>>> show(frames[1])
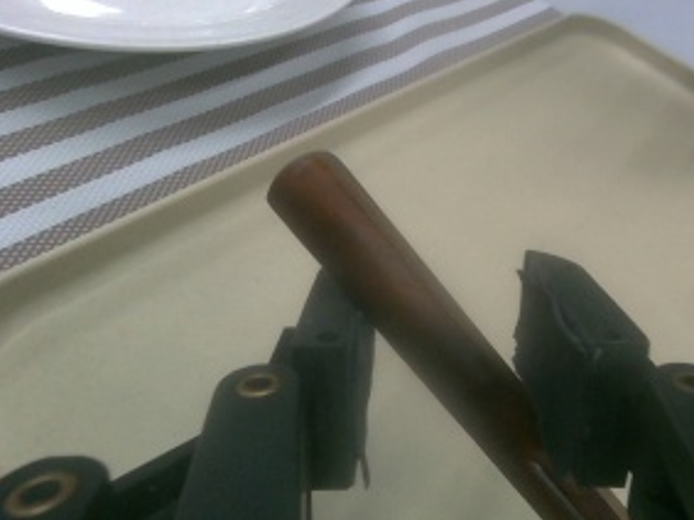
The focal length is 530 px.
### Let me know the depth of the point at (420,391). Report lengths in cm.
Somewhere near 15 centimetres.

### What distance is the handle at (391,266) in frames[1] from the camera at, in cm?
It's 8 centimetres away.

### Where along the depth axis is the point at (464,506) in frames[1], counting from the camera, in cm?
14 centimetres.

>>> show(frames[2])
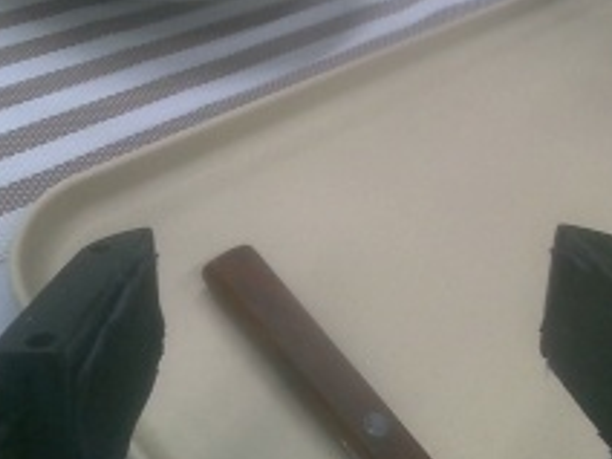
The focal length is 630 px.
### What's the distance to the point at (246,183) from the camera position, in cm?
Roughly 21 centimetres.

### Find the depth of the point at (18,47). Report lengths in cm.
The point at (18,47) sits about 24 centimetres away.

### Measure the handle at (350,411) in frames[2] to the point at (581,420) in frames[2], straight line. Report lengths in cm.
approx 7 centimetres

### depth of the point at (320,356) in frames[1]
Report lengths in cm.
Roughly 7 centimetres from the viewpoint.

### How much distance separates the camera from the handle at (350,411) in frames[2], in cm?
Its depth is about 15 centimetres.

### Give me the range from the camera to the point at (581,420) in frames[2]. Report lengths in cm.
The camera is 17 centimetres from the point at (581,420) in frames[2].

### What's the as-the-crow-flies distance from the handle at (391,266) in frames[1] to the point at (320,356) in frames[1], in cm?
Roughly 2 centimetres.

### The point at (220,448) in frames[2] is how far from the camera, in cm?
Roughly 15 centimetres from the viewpoint.

